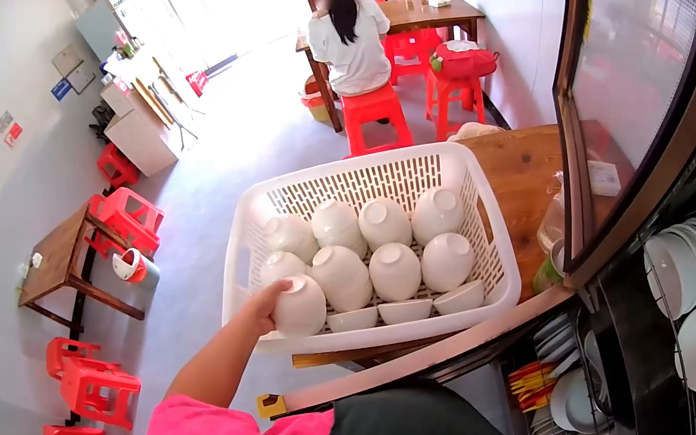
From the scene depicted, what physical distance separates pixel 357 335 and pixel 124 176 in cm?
355.7

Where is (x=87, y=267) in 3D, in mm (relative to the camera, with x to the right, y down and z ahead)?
(-2706, 419, 2328)

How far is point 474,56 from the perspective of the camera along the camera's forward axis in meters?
1.419

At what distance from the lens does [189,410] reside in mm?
277

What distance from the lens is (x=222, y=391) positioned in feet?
1.187

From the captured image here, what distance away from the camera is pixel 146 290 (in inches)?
75.66

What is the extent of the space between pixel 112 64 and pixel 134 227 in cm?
165.3

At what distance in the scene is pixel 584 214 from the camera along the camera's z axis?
43.3cm

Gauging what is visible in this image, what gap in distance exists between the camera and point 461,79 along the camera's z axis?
1522mm

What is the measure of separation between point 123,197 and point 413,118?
2394 mm

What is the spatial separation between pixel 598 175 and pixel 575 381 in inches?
22.85

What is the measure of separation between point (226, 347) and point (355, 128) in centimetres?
148.3

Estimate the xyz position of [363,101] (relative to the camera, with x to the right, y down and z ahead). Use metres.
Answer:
(0.082, -0.647, 1.640)

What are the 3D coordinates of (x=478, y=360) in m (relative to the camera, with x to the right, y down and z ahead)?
(0.481, 0.517, 0.970)

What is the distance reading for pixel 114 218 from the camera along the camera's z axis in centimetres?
185.1

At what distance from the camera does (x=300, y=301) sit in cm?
54.2

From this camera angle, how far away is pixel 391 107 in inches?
65.66
